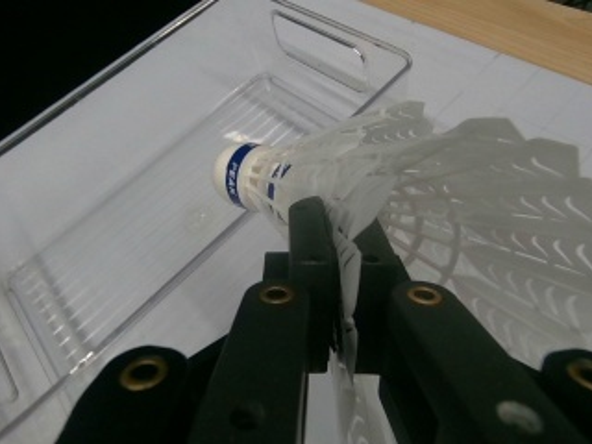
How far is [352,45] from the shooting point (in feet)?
1.110

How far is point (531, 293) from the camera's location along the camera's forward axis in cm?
14.7

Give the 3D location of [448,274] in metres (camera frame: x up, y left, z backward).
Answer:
(-0.021, -0.060, -0.158)

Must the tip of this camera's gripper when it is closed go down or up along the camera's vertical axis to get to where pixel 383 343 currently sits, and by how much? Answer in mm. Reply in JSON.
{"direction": "down", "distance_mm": 18}

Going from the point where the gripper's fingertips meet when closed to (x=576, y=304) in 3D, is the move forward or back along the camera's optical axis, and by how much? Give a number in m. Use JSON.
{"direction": "forward", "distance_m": 0.031}

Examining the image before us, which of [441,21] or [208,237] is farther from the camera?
[441,21]

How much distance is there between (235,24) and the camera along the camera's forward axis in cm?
39.0

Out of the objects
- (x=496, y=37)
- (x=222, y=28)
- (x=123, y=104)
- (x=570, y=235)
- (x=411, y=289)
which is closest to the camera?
(x=411, y=289)

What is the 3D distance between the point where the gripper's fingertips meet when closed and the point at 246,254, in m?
0.147

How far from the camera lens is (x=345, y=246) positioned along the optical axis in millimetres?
91

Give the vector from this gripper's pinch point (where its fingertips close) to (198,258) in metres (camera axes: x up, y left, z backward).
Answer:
(-0.016, 0.069, -0.140)

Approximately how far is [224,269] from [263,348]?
196 millimetres

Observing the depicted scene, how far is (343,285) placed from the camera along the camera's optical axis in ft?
0.280

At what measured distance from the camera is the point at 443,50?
31.4cm

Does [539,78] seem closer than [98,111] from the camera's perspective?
Yes

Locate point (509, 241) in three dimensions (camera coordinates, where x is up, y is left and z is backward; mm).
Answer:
(-7, -80, -149)

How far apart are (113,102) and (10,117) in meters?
0.101

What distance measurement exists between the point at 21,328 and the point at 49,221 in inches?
3.29

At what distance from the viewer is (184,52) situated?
0.382 m

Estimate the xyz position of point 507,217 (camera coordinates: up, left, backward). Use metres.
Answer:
(0.002, -0.079, -0.148)

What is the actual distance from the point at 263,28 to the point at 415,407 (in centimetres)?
38.1

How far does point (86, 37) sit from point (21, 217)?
19.4cm

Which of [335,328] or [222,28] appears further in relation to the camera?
[222,28]

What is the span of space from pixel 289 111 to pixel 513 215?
202mm

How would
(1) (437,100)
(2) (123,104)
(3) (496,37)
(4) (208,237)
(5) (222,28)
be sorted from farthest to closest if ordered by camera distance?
(5) (222,28) → (2) (123,104) → (3) (496,37) → (1) (437,100) → (4) (208,237)

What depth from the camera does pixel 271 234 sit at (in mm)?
258

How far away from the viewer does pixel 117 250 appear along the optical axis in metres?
0.275
